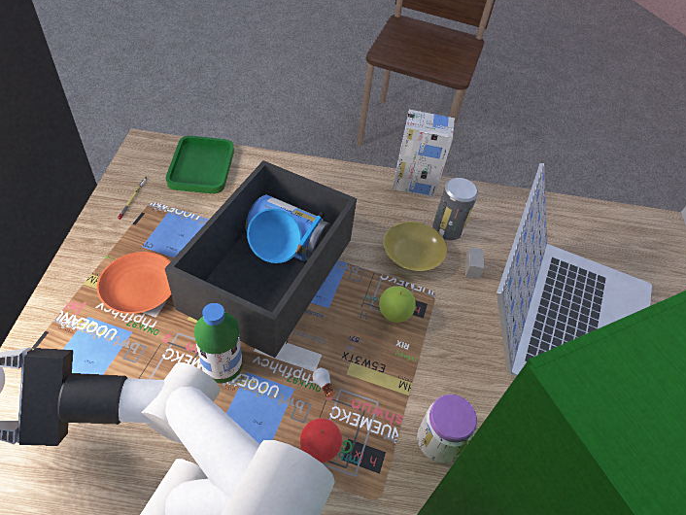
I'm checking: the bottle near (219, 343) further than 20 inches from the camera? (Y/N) Y
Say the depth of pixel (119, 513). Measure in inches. 30.3 inches
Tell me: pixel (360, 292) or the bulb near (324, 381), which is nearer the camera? the bulb near (324, 381)
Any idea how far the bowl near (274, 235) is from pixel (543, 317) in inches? 20.5 inches
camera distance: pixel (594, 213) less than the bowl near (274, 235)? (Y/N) N
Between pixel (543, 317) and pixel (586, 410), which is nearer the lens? pixel (586, 410)
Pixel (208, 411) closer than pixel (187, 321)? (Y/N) Y
